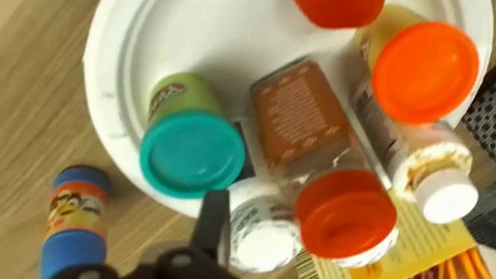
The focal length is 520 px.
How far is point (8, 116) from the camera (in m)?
0.279
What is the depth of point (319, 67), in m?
0.281
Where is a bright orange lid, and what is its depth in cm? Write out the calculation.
Location: (426, 71)
Edges: (380, 104), (470, 39)
Apparent size = √((470 - 380)² + (104 - 39)²) = 111 px
True size ≈ 4.9 cm
Depth = focal length × true size / apparent size = 520 × 4.9 / 111 = 23.0 cm
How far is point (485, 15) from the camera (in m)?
0.276
